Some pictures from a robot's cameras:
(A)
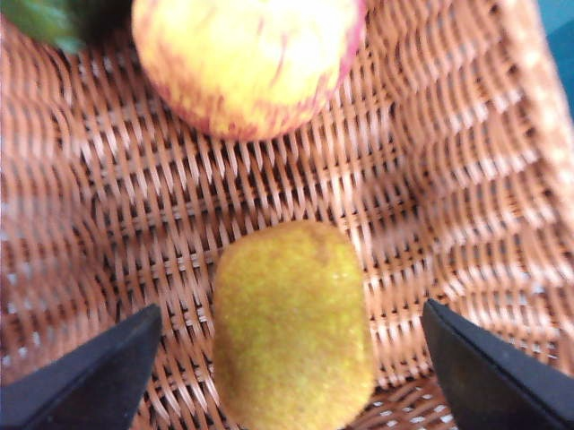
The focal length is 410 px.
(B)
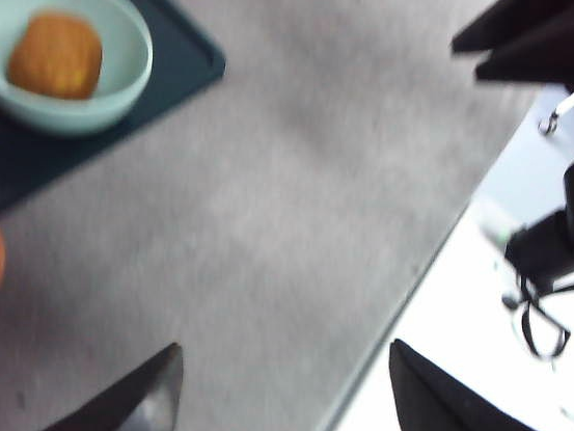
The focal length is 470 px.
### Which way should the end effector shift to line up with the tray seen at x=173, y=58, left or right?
Left.

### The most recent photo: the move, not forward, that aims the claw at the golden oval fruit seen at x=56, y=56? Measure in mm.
Left 155 mm and up 76 mm.

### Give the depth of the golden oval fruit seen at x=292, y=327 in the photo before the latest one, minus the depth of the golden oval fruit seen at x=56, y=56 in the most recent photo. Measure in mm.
-199 mm.

